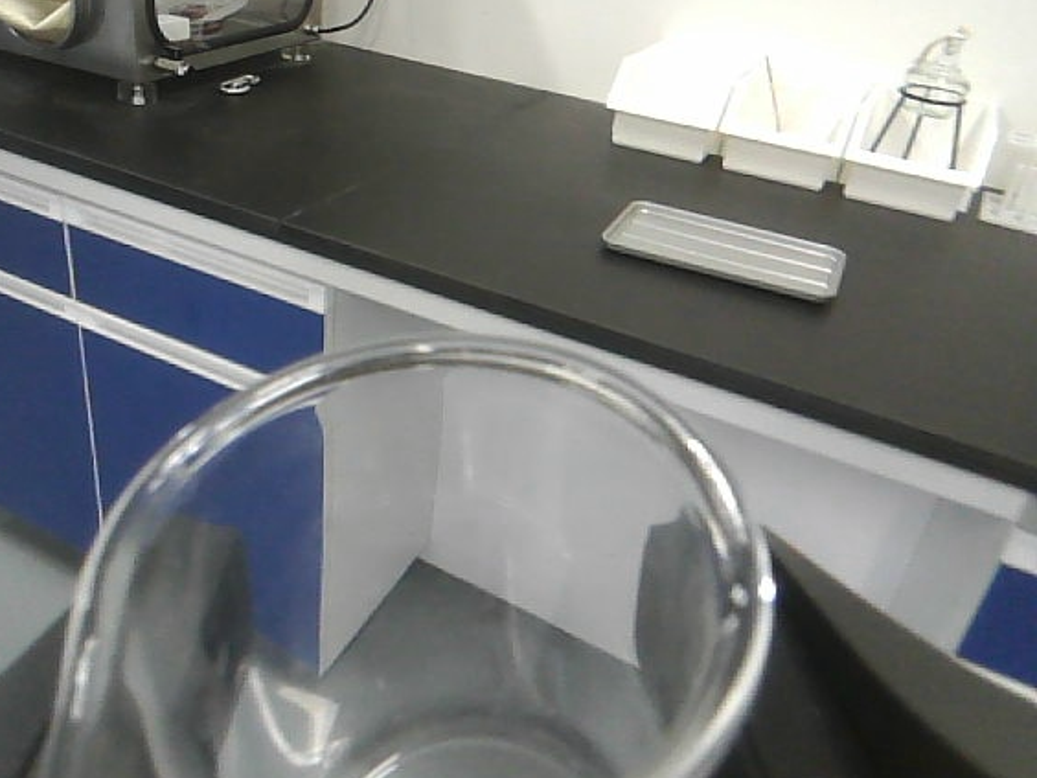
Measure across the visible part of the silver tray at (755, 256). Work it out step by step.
Actual span ~ 24.0 cm
Opposite edges: (612, 220), (840, 278)
Apparent span = sqrt((840 - 612)**2 + (278 - 220)**2) = 235 px
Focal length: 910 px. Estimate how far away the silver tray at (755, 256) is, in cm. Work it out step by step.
Distance from the camera = focal length * actual span / apparent span = 910 * 24.0 / 235 = 92.9 cm
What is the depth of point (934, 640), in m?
0.873
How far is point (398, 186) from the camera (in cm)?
106.9
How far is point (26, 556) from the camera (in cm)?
153.9
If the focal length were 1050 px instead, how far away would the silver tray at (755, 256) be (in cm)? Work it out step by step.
Distance from the camera = focal length * actual span / apparent span = 1050 * 24.0 / 235 = 107.2 cm
